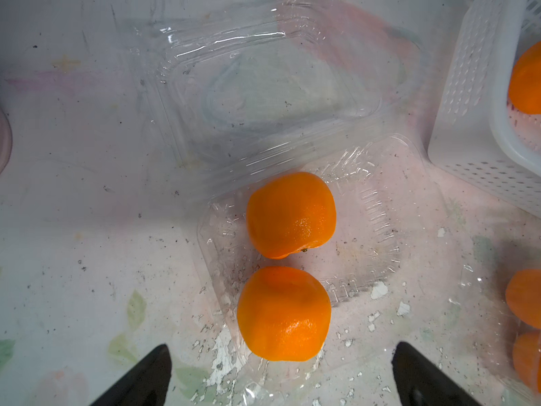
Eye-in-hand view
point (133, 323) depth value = 20.4 centimetres
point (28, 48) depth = 22.3 centimetres
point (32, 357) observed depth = 19.2 centimetres
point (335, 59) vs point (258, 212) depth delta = 8.3 centimetres
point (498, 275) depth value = 25.7 centimetres
